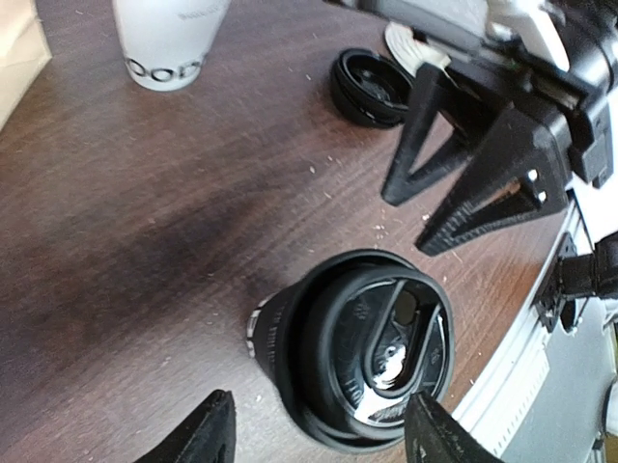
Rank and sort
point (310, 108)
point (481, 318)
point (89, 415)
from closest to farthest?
point (89, 415), point (310, 108), point (481, 318)

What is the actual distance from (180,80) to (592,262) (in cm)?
54.2

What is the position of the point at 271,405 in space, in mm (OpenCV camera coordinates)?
(-33, 118, 211)

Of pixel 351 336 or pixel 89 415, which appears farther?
pixel 89 415

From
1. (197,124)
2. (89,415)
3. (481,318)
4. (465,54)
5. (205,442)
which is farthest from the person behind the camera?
(481,318)

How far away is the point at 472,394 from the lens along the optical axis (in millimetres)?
296

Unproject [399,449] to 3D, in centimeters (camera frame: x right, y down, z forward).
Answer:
(7.4, 18.8, 24.7)

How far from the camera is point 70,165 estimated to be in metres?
0.18

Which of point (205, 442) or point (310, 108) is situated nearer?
point (205, 442)

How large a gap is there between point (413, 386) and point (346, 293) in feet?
0.16

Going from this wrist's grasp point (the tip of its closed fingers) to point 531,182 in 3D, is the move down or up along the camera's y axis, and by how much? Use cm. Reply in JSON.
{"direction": "up", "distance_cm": 7.8}

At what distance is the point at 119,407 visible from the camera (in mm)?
167

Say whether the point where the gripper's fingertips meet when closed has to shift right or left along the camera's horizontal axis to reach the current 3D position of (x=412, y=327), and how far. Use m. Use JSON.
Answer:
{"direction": "right", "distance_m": 0.038}

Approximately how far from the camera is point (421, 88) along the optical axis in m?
0.15

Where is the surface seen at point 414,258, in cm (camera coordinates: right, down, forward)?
(9.0, 1.6, 29.2)

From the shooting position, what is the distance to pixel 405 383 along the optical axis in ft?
0.39

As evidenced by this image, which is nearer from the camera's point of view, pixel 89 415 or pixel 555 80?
pixel 555 80

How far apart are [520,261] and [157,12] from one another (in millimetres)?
461

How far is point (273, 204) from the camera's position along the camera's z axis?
9.55 inches

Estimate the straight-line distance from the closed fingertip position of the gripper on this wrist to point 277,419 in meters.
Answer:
0.14

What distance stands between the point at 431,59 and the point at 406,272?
303 millimetres

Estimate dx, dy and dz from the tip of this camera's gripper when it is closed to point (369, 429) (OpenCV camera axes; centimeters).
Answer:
(1.8, 1.7, 1.3)

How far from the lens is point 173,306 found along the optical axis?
7.78 inches

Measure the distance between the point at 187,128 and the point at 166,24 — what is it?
8.8cm

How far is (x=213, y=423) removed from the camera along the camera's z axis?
0.249 feet

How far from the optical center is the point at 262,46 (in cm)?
26.7

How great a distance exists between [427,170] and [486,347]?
0.808ft
